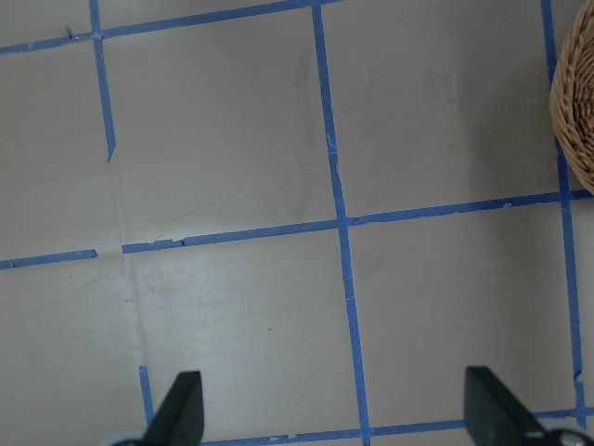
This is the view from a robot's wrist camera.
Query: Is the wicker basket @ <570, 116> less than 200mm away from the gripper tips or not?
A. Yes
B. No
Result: B. No
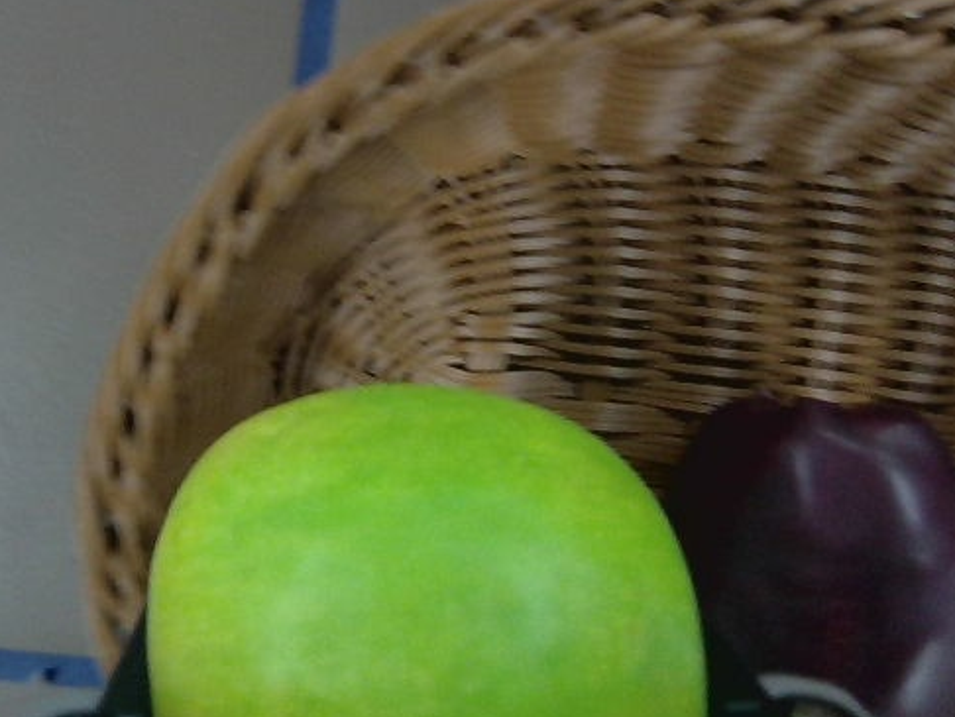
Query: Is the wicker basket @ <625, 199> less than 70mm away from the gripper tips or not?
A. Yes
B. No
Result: B. No
